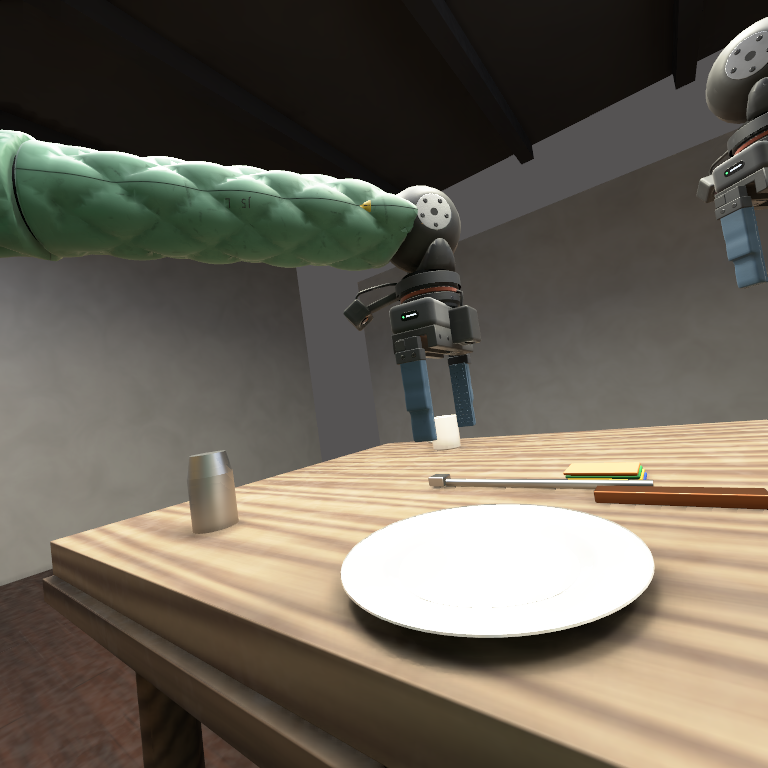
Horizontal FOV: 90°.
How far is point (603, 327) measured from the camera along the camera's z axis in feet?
15.492

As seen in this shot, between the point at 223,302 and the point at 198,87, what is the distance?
8.607 feet

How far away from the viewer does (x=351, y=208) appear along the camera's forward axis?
13.89 inches

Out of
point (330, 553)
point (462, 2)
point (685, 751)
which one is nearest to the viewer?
point (685, 751)

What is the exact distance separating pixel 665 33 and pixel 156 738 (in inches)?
169.33

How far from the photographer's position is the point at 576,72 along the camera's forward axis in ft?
9.382

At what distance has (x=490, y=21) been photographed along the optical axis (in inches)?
93.12

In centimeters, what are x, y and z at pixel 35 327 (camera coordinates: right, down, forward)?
(-298.5, -48.4, 324.8)

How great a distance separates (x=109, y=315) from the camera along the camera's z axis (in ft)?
12.138

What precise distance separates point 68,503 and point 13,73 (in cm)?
308.5

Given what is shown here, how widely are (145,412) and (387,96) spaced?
3.584 meters

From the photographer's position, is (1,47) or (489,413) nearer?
(1,47)

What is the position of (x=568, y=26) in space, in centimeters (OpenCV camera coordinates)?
(120.4, -233.3, 247.4)

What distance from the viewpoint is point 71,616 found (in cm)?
57.0

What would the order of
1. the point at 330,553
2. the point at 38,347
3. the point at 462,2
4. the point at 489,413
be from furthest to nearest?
the point at 489,413 → the point at 38,347 → the point at 462,2 → the point at 330,553

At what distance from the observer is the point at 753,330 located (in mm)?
3921

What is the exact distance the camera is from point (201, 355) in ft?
14.359

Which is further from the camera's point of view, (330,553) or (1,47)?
(1,47)

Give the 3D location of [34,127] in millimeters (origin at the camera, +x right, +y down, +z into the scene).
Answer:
(-2414, -1772, 2619)

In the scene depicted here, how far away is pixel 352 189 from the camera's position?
354mm

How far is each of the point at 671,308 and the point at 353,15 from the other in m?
4.240

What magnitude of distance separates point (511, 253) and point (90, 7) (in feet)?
15.606
